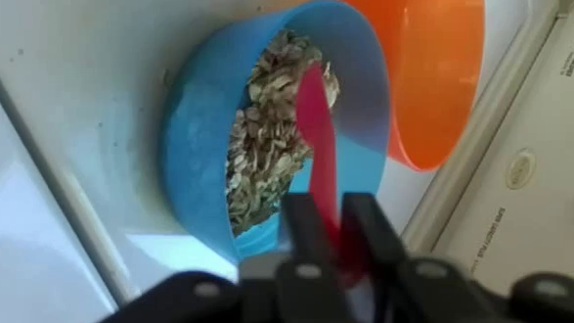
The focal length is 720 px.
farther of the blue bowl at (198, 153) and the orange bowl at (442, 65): the orange bowl
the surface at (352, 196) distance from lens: 16.7 cm
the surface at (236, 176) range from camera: 30.2 cm
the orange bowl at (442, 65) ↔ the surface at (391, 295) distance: 31.4 cm
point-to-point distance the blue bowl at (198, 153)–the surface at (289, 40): 8.1 cm
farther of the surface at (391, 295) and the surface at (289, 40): the surface at (289, 40)
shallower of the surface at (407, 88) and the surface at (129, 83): the surface at (129, 83)
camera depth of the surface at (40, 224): 24.0 cm
